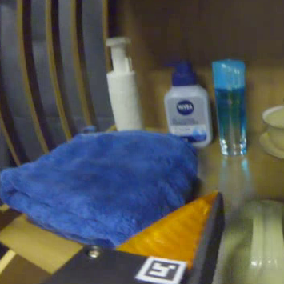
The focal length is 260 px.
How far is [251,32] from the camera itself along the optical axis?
1.039 feet

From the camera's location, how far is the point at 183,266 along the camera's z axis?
0.077 meters

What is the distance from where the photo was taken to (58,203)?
21.6 centimetres

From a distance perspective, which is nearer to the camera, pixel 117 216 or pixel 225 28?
pixel 117 216

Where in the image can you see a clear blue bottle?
(230, 105)

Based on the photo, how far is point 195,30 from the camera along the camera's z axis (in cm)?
35.5

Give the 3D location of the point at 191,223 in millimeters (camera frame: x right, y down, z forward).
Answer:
(19, 43, 115)

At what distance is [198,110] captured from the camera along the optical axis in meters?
0.337

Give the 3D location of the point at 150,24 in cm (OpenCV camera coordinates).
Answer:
(0.1, -20.9, 38.4)

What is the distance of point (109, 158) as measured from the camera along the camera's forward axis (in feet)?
0.873

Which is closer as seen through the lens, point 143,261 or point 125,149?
point 143,261

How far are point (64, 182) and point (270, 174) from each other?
222 millimetres

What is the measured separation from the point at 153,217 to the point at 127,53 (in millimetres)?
257

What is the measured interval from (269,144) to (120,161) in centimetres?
18.3

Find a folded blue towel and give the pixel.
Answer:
(101, 185)

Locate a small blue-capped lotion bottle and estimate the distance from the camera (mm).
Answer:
(187, 109), 340 mm

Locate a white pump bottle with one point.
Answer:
(123, 85)

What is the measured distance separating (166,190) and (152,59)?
0.897 feet

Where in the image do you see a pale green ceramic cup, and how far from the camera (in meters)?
[263,266], 0.124 meters

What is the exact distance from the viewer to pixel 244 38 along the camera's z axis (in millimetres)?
325

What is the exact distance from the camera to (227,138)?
32.4 centimetres

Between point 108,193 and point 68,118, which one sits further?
point 68,118
